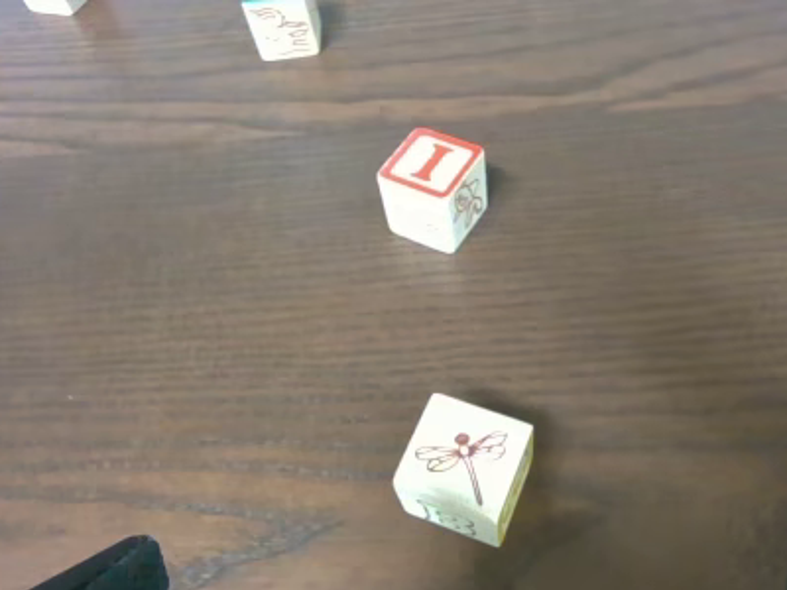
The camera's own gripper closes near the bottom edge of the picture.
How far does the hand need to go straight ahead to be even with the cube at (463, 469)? approximately 7.1cm
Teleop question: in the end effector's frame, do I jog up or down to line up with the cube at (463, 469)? down
